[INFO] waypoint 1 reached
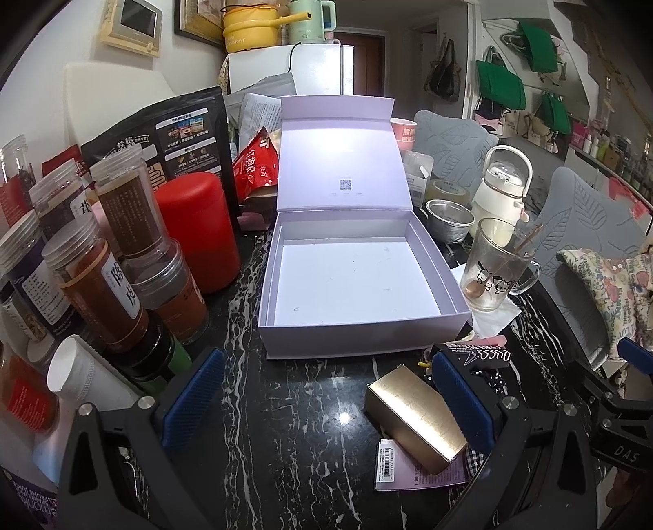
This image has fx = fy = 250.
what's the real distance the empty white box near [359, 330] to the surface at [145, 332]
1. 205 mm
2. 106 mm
1.
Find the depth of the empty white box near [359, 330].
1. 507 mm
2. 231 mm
2.
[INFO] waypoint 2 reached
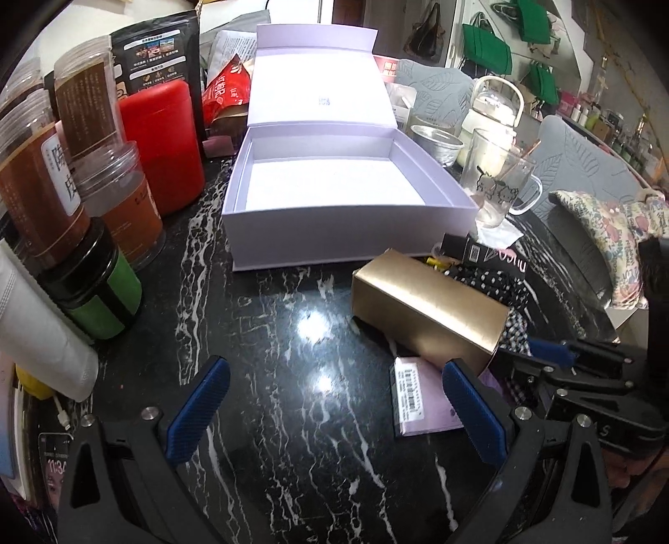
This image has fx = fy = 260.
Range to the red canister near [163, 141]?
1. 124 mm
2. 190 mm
2.
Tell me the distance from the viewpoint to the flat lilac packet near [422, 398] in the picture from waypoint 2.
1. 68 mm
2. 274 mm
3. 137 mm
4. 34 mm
3.
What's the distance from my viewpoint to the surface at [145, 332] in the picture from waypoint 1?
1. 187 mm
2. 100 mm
1.
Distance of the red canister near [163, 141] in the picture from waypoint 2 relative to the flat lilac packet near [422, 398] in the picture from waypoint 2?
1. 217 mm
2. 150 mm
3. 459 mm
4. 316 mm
4.
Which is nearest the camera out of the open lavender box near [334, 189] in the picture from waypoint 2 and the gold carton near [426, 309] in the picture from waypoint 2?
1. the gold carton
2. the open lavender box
1.
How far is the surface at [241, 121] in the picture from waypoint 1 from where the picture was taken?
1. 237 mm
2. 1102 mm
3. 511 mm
3.
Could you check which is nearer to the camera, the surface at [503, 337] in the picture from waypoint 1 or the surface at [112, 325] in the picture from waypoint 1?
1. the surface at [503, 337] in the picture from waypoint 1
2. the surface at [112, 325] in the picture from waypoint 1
2.
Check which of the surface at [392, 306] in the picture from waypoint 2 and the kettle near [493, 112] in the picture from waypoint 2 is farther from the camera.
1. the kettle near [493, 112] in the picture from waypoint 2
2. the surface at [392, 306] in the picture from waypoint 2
1.
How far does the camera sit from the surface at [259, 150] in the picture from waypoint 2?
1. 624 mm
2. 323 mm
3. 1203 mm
2.
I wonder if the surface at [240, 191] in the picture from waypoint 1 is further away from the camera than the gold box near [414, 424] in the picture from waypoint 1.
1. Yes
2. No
1.
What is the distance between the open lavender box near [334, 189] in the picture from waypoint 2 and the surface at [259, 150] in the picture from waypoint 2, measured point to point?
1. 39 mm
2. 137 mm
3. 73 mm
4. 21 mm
2.
